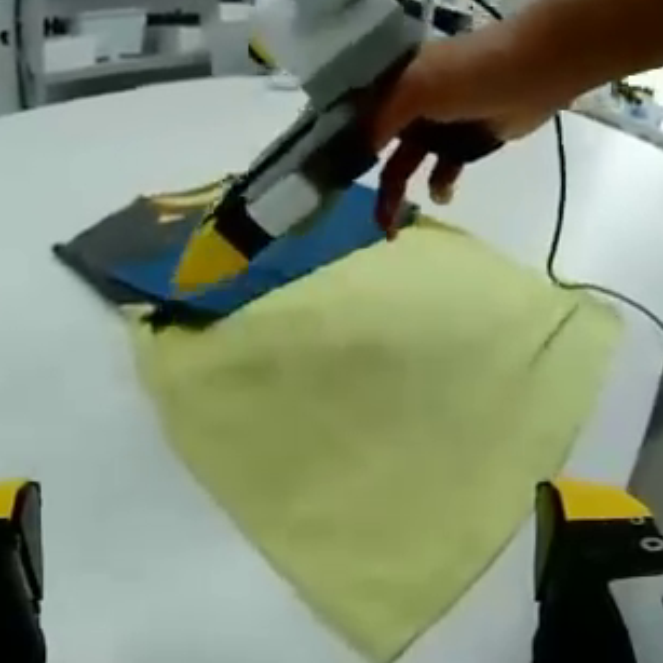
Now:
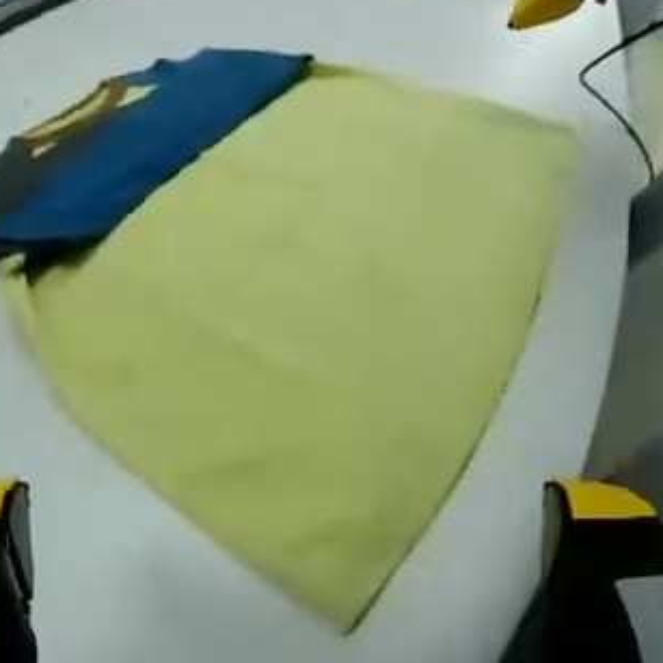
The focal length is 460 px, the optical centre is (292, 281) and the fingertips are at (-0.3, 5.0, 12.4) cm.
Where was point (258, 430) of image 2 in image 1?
[334, 501]
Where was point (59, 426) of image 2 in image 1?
[165, 461]
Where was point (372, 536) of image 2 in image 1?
[413, 596]
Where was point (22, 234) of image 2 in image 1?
[147, 287]
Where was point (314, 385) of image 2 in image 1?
[385, 476]
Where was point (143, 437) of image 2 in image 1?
[239, 487]
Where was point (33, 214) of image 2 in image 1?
[158, 274]
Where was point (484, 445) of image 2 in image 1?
[509, 549]
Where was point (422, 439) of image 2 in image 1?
[463, 534]
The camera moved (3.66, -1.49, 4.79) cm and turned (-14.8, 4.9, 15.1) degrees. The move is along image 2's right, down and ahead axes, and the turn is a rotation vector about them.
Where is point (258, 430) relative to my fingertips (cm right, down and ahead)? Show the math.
Match in image 1: (334, 501)
Lens distortion: too large to triangulate
Depth ≈ 17.5 cm
Right of the camera ≈ -1.4 cm
Down from the camera ≈ 5.9 cm
Offset = (right, down, depth) − fingertips = (-1.4, 5.9, 17.5) − (-0.3, 5.0, 12.4) = (-1.1, 0.9, 5.1) cm
Between the fingers? no
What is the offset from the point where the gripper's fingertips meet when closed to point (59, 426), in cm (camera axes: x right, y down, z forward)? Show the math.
Match in image 1: (165, 461)
Lens distortion: too large to triangulate
Depth ≈ 18.0 cm
Right of the camera ≈ -10.5 cm
Down from the camera ≈ 6.5 cm
Offset = (right, down, depth) − fingertips = (-10.5, 6.5, 18.0) − (-0.3, 5.0, 12.4) = (-10.2, 1.5, 5.6) cm
Between the fingers? no
